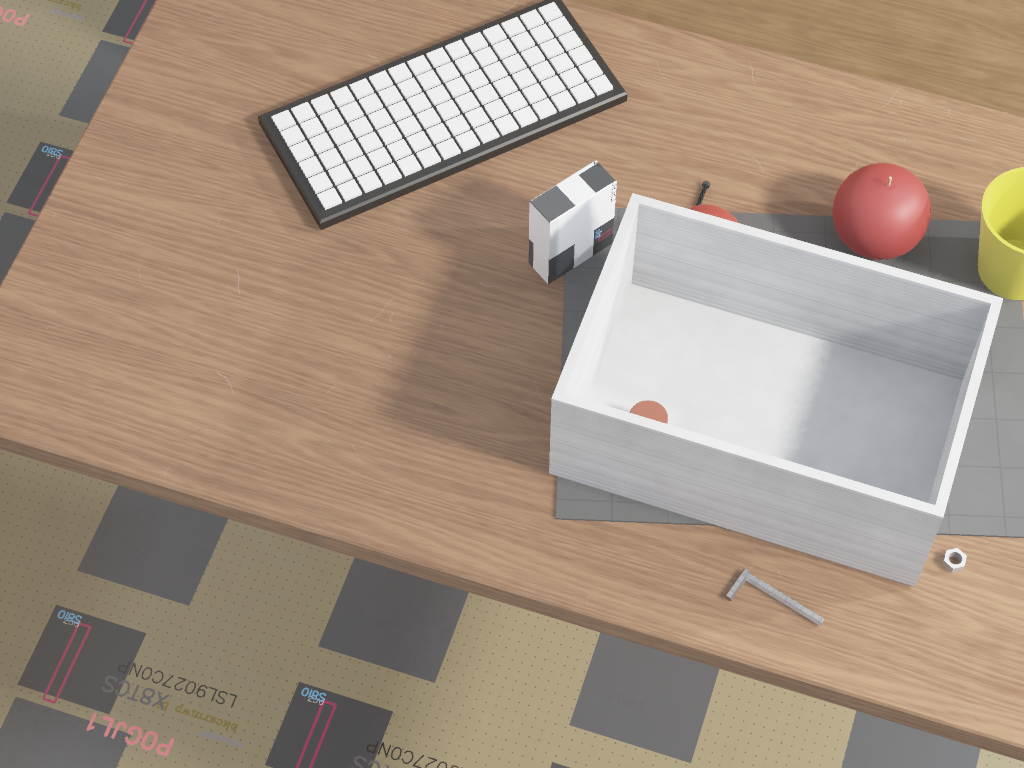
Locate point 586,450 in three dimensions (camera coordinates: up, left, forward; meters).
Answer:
(-0.051, -0.058, 1.591)

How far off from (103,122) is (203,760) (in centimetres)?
77.4

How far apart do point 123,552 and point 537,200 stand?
921 mm

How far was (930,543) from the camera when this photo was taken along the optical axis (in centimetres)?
152.9

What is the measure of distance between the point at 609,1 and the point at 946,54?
14.13 inches

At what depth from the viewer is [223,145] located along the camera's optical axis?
1.813 metres

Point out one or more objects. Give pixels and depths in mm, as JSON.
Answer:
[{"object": "nut", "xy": [954, 554], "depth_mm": 1607}, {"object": "hex key", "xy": [771, 592], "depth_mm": 1589}]

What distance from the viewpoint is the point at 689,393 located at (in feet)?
5.507

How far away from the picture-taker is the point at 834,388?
1681mm

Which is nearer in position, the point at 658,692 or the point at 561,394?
the point at 561,394

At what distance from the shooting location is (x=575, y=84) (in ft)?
5.996

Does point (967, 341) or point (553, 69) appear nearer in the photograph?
point (967, 341)

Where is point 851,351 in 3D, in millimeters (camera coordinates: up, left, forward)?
(27, -280, 1699)

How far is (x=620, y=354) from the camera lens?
1.697 m

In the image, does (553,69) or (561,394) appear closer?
(561,394)

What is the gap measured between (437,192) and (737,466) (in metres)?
0.414

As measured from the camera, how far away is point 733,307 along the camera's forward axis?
1.710 meters

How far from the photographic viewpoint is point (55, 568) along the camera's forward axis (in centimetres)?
237.1
